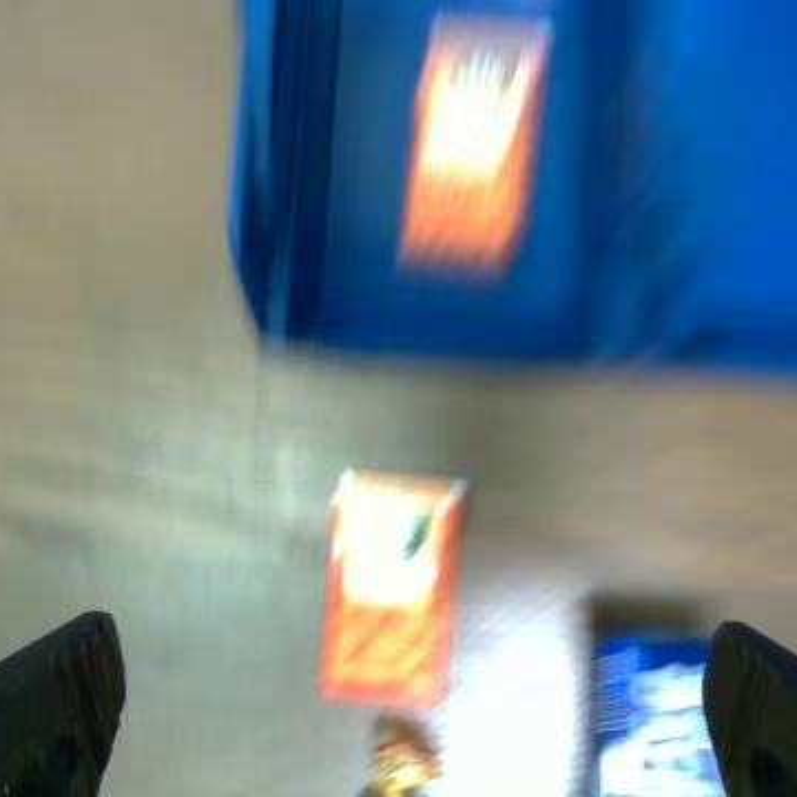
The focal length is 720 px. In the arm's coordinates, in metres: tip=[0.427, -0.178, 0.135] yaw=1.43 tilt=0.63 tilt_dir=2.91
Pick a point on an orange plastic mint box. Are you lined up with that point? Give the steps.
Orange plastic mint box: pixel (397, 512)
Where the gripper would land if lowered vertically: (398, 580)
Offset right in the image ≈ -0.001 m
Offset up in the image ≈ 0.021 m
Image right, in the arm's axes = (cos(yaw), sin(yaw)) = (cos(1.43), sin(1.43)) = (0.140, 0.990)
Image up, in the arm's axes = (-sin(yaw), cos(yaw)) = (-0.990, 0.140)
Move = offset right × image right + offset up × image up = -0.001 × (0.140, 0.990) + 0.021 × (-0.990, 0.140) = (-0.021, 0.002) m
Target = tip + move = (0.427, -0.178) + (-0.021, 0.002) = (0.406, -0.176) m
Length of the move = √((-0.021)² + 0.002²) = 0.021 m
Lined up (within 0.02 m)? 0.021 ≥ 0.02, so no
